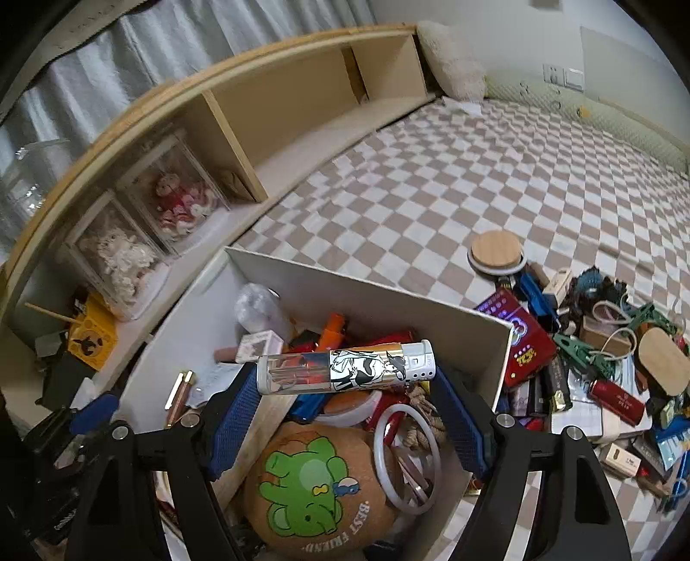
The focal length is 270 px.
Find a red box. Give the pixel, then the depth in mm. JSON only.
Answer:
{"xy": [523, 350], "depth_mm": 187}

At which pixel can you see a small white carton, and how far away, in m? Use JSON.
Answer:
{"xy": [258, 347], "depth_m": 0.232}

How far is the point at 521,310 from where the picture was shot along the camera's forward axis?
0.21 m

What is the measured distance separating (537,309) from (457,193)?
25.0 cm

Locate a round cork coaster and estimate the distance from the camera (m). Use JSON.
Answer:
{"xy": [311, 483], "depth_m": 0.134}

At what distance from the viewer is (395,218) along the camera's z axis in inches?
15.39

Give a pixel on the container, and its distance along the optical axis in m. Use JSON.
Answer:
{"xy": [375, 290], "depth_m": 0.182}

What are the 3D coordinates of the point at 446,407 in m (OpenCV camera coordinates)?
(0.038, 0.042, 0.090)

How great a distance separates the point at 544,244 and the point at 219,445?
1.365 ft

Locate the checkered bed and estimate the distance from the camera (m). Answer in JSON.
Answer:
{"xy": [431, 172], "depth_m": 0.446}

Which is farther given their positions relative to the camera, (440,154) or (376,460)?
(440,154)

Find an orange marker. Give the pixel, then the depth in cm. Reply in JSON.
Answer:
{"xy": [332, 327], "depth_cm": 22.6}

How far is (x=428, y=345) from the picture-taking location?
0.367 ft

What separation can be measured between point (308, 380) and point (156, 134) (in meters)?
0.49

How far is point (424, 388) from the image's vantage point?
7.83 inches

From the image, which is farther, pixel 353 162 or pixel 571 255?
pixel 353 162

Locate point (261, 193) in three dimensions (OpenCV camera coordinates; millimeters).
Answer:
(-160, -193, 454)

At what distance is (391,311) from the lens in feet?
0.63

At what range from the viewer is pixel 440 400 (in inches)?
3.81

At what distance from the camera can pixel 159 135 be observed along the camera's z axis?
0.31 m

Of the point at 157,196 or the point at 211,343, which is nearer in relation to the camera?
the point at 211,343

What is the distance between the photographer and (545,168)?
15.37 inches

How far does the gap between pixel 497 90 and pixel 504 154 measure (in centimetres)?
51.5
